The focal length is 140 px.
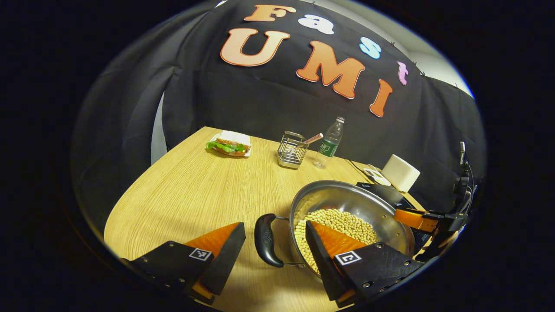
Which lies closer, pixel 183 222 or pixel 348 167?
pixel 183 222

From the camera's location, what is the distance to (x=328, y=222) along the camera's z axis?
0.234 meters

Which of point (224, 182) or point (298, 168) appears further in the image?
point (298, 168)

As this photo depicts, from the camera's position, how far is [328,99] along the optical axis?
62.4 centimetres

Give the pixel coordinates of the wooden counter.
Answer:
(195, 195)

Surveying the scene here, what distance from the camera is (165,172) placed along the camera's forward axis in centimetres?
22.1

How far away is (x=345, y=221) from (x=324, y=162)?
0.959ft

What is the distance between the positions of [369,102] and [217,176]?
0.871 m

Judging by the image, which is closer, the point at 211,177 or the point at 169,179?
the point at 169,179

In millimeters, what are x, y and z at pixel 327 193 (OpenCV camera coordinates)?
(105, 82, 268)

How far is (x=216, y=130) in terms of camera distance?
1.808ft

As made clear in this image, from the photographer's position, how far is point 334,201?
0.909 feet

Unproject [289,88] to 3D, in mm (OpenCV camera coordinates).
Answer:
(61, -389, 596)

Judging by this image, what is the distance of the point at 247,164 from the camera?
1.218 feet

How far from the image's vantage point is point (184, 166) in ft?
0.875

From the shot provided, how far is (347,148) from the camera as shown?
781mm

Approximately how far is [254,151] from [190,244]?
410mm

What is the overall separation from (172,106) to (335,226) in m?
0.837
